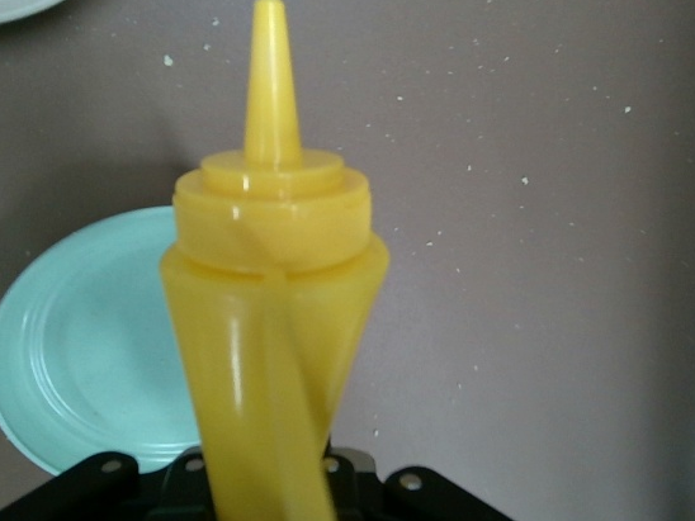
### Where along the depth axis is the point at <608, 411>, counting from the camera?
A: 48.3 cm B: 22.7 cm
A

### As seen in the photo, which lies farther from the camera: the point at <353, 341> or the yellow squeeze bottle at <268, 298>?
A: the yellow squeeze bottle at <268, 298> B: the point at <353, 341>
B

### In this picture, how far from the camera is the point at <121, 102>?
A: 23.7 cm B: 51.0 cm
A

### What's the depth of the point at <60, 503> in this frame?
A: 20.0 cm B: 9.7 cm C: 14.0 cm
B

